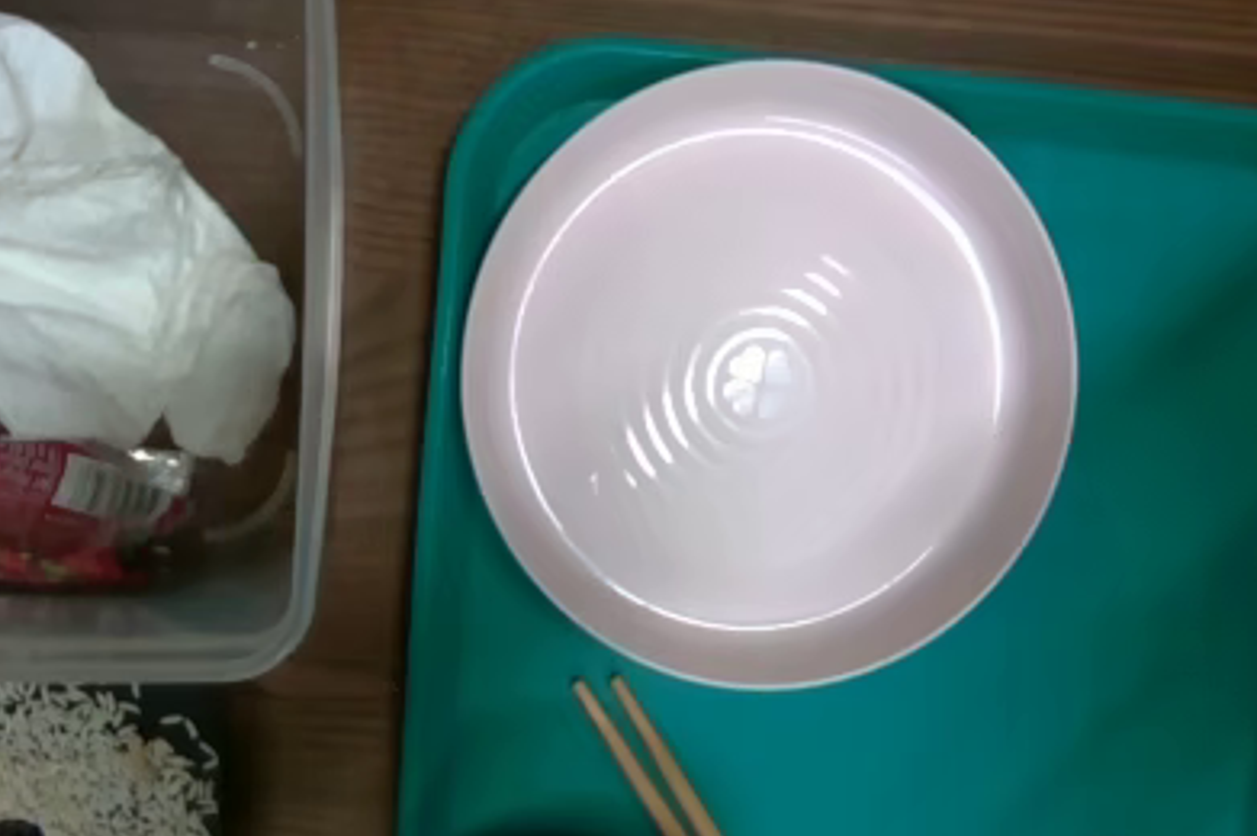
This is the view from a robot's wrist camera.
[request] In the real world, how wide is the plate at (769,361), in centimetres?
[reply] 18.6
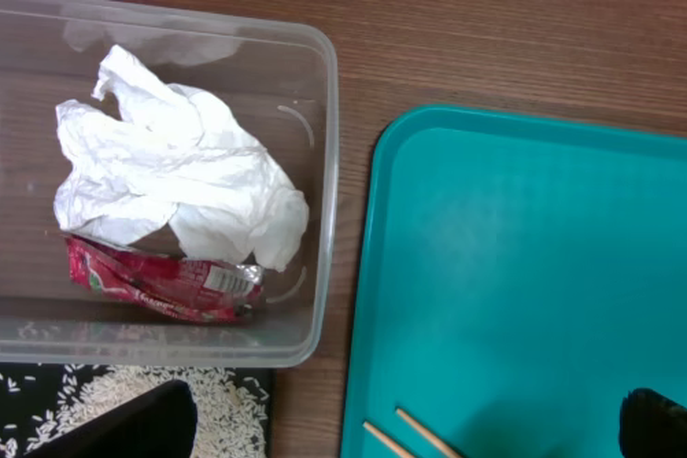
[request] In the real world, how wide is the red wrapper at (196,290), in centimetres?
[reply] 3.8
